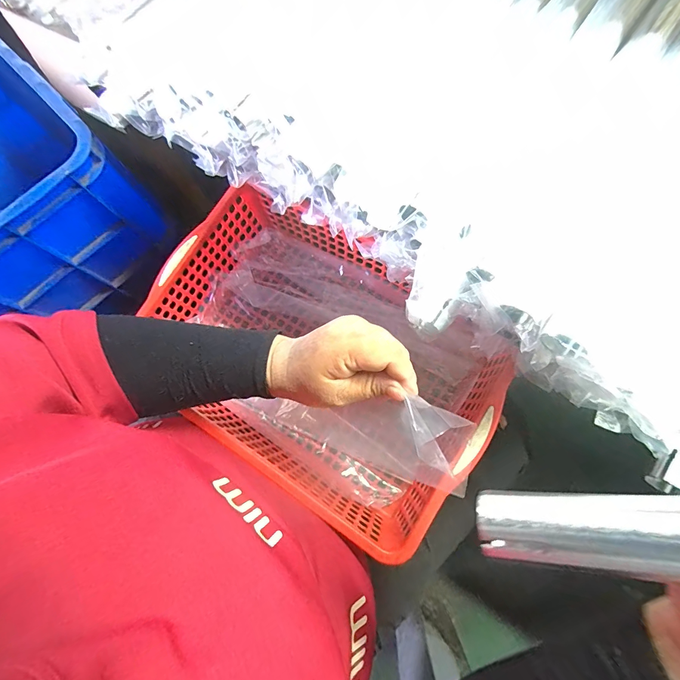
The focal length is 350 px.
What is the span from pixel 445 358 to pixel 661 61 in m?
0.31

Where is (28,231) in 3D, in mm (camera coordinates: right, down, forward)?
(-417, -146, 469)

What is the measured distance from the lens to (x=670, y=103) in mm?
280

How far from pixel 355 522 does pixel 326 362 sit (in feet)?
0.58

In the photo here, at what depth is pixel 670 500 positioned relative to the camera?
134 millimetres

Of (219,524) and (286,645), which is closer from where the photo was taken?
(286,645)

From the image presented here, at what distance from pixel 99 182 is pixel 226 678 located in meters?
0.58

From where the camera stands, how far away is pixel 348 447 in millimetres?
411

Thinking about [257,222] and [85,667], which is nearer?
[85,667]

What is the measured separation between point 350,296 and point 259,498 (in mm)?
265

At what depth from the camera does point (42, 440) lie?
20.9 cm

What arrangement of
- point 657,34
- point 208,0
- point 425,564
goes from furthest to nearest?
point 208,0 → point 425,564 → point 657,34

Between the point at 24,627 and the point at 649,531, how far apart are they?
252 millimetres

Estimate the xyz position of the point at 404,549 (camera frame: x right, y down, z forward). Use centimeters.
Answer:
(5.5, 17.8, 29.8)

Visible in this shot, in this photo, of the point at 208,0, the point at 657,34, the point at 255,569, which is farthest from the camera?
the point at 208,0

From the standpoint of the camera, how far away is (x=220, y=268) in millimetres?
459

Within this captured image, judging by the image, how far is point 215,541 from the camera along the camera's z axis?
0.21 m

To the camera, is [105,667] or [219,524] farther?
[219,524]

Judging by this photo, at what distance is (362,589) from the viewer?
30.4 centimetres

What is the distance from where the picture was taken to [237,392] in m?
0.30

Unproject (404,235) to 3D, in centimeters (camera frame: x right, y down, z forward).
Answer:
(5.2, -8.4, 28.1)

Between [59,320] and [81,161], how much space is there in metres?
0.29

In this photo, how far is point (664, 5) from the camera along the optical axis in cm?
28.7
